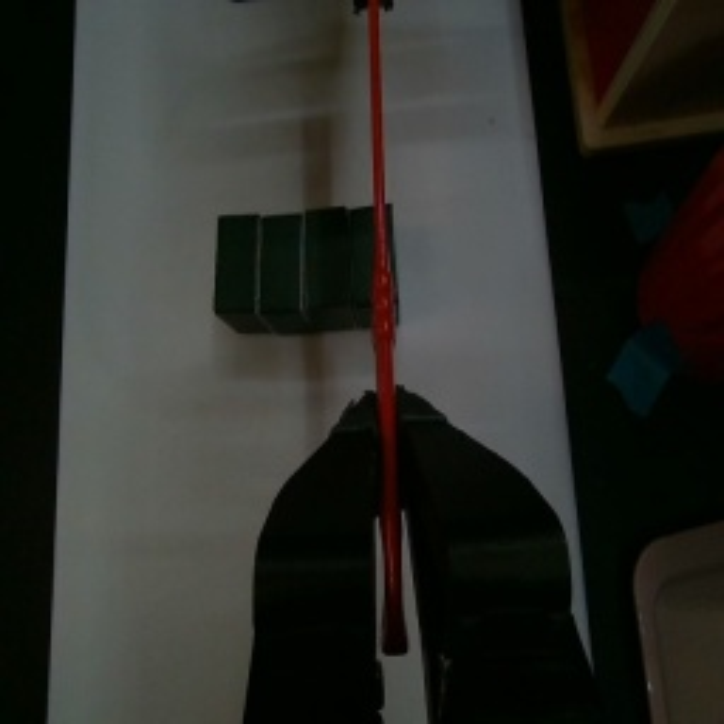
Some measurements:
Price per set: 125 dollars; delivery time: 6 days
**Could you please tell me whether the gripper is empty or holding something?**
The gripper is holding a thin stick-like object between its jaws.

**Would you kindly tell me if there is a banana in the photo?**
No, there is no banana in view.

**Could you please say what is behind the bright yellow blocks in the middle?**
The blocks are dark green, not yellow.

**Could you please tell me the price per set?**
The price per set is 125 dollars.

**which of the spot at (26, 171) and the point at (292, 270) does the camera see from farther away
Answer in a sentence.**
Checking the spot at (26, 171) against the point at (292, 270), the farther from the camera turns out to be the spot at (26, 171).

